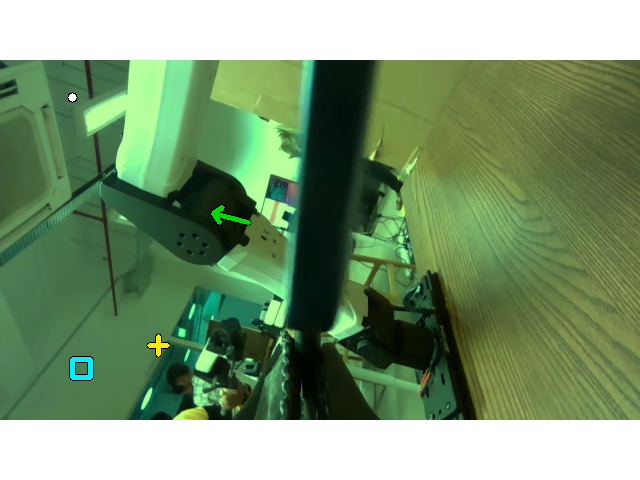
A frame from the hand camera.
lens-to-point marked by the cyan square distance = 3.76 meters
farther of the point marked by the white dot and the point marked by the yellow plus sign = the point marked by the yellow plus sign
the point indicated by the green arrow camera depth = 0.33 meters
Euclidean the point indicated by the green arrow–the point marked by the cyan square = 4.60 meters
